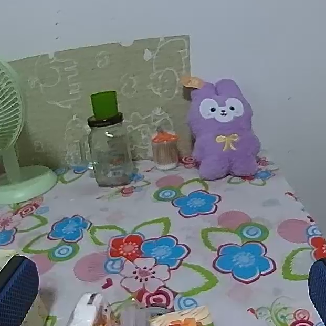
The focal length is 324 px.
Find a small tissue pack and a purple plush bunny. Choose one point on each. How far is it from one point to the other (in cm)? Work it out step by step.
Small tissue pack: pixel (84, 321), depth ≈ 24.0 cm
Purple plush bunny: pixel (223, 130), depth ≈ 63.3 cm
Gap in the image plane ≈ 26.4 cm
Depth gap = 63.3 - 24.0 = 39.3 cm
Straight-line distance = sqrt(gap in the image plane^2 + depth gap^2) = sqrt(26.4^2 + 39.3^2) = 47.3 cm
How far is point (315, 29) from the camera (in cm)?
67.0
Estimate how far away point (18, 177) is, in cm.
67.2
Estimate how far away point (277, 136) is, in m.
0.770
